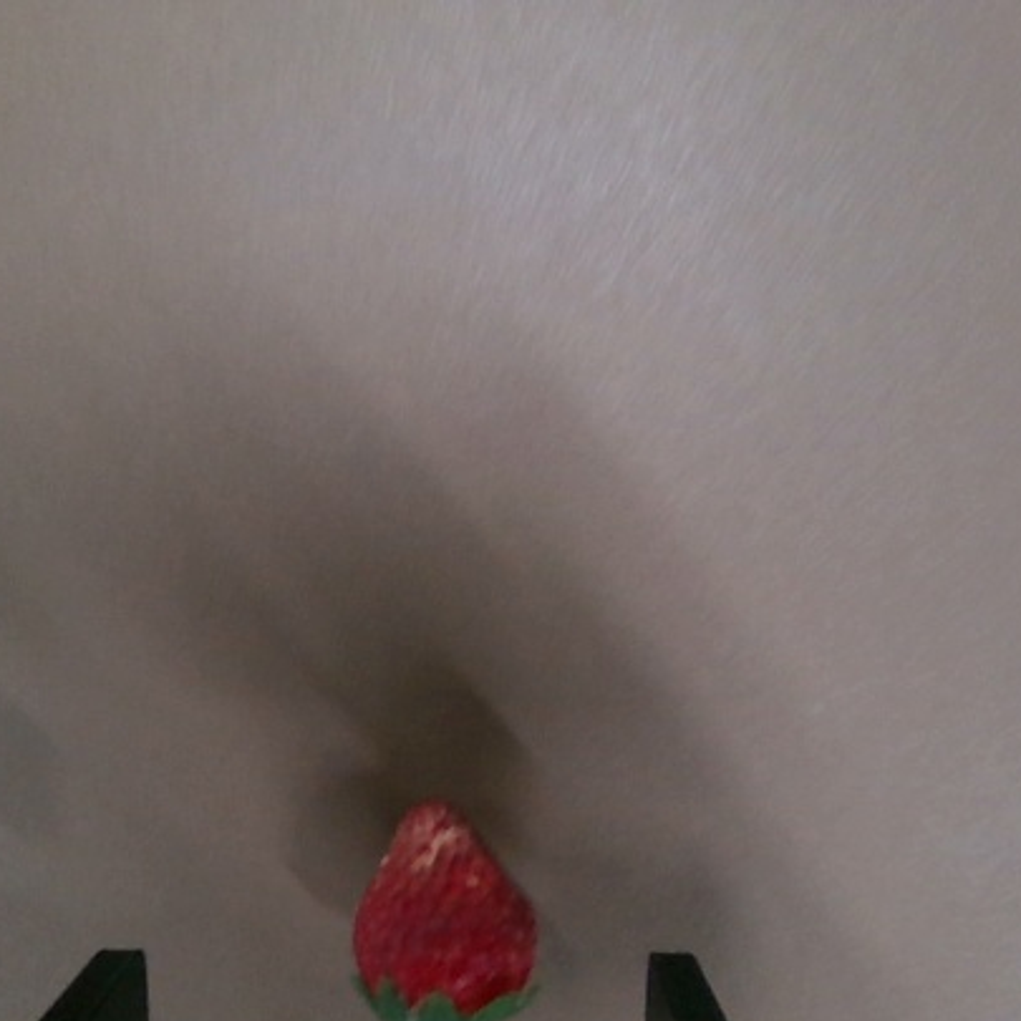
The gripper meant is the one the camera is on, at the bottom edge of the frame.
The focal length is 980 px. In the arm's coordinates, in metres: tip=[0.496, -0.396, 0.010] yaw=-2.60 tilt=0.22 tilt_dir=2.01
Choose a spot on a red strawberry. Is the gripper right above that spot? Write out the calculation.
Red strawberry: pixel (442, 934)
Spot straight below the gripper: (397, 985)
Error right in the image ≈ 0.008 m
Error up in the image ≈ 0.016 m
Image right, in the arm's axes = (cos(yaw), sin(yaw)) = (cos(-2.60), sin(-2.60)) = (-0.857, -0.516)
Image up, in the arm's axes = (-sin(yaw), cos(yaw)) = (0.516, -0.857)
Move = error right × image right + error up × image up = 0.008 × (-0.857, -0.516) + 0.016 × (0.516, -0.857) = (0.001, -0.018) m
Target = tip + move = (0.496, -0.396) + (0.001, -0.018) = (0.497, -0.414) m
Distance to move = √(0.001² + (-0.018)²) = 0.018 m
Lined up (within 0.02 m)? 0.018 < 0.02, so yes
